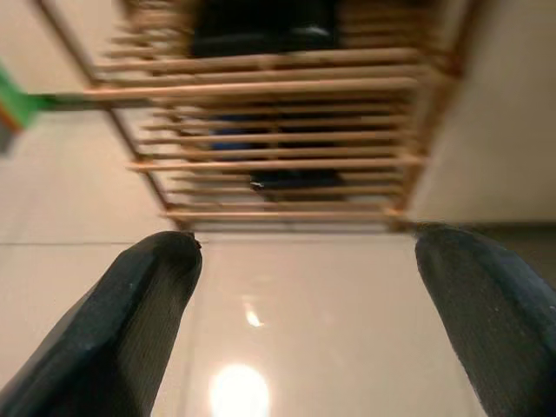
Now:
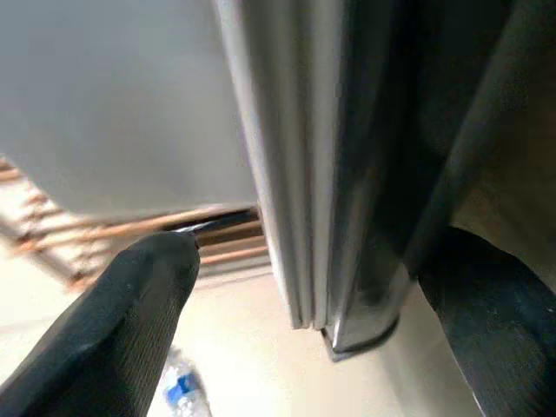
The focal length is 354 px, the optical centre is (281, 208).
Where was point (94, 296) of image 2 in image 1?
on the gripper
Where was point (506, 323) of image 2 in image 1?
on the gripper
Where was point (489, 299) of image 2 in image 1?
on the gripper
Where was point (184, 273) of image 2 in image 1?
on the gripper
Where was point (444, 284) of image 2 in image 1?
on the gripper
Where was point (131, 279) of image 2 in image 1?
on the gripper
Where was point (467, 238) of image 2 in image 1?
on the gripper
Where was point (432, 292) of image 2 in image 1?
on the gripper
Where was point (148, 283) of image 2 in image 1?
on the gripper
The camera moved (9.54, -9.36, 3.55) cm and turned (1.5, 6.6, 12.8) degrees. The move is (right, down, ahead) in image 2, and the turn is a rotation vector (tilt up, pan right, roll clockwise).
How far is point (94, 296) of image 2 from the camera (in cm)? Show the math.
Same point in image 1: it moves with the camera, so can't triangulate
Depth by eye ≈ 6.2 cm
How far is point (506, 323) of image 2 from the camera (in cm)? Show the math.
Same point in image 1: it moves with the camera, so can't triangulate
Depth by eye ≈ 6.3 cm
